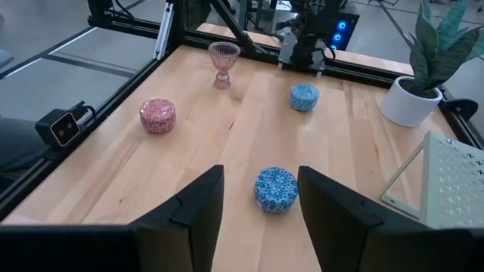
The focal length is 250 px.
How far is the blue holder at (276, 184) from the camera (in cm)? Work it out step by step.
Real size: about 6.5 cm
Opposite edges: (276, 167), (276, 212)
Size in pixels = 212 - 167 = 45 px
Depth = focal length * real size / size in pixels = 250 * 6.5 / 45 = 36.1 cm
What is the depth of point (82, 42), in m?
2.300
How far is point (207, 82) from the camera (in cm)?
58.4
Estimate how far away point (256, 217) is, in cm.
34.9
